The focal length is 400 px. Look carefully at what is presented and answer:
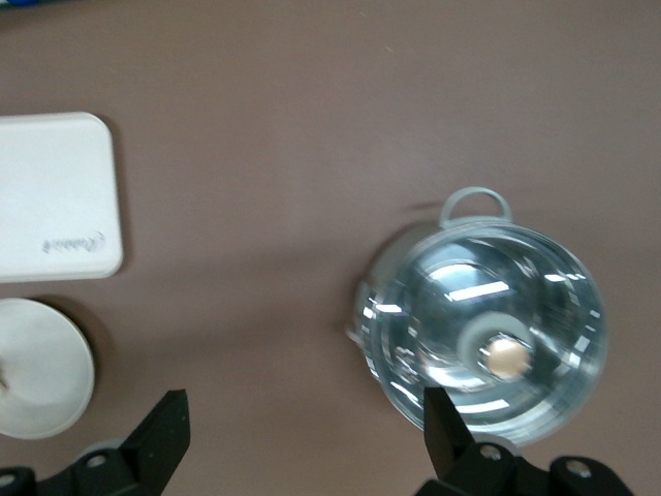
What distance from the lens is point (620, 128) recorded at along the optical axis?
1.696 feet

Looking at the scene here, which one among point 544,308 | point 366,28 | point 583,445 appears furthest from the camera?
point 583,445

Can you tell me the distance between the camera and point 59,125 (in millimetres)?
532

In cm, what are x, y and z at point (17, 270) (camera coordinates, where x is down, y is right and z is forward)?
(2.9, -44.1, 55.2)

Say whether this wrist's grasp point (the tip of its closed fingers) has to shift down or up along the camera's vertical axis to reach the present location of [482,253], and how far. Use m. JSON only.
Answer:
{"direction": "up", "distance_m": 0.055}

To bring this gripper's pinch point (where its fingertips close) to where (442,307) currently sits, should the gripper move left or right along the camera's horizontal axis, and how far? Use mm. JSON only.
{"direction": "right", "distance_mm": 149}

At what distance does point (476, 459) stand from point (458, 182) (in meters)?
0.470

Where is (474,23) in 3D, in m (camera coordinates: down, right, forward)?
(-0.292, 0.183, 0.511)

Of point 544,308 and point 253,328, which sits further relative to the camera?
point 253,328

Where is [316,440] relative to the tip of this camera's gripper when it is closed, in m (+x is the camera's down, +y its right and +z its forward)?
(0.213, -0.013, 0.404)

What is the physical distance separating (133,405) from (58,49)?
0.501m

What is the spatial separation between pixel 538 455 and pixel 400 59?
57.9 cm

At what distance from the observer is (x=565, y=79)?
513mm

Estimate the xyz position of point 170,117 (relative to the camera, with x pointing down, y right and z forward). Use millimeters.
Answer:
(-177, -217, 531)

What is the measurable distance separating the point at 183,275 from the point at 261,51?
1.044ft

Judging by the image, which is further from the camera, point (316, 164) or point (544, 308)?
point (316, 164)

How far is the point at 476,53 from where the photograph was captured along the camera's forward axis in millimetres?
514

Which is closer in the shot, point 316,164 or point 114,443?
point 316,164

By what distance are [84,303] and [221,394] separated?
9.16 inches

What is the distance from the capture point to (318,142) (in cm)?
53.0

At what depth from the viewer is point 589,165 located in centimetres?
52.2

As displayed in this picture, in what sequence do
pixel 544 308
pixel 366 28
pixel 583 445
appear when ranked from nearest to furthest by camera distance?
pixel 544 308
pixel 366 28
pixel 583 445

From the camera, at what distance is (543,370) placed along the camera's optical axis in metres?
0.454

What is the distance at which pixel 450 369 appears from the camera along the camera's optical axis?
0.498 m

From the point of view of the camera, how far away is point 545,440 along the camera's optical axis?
0.559 meters

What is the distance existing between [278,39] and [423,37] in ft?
0.621

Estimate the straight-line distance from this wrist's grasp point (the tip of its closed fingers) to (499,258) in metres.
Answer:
0.377
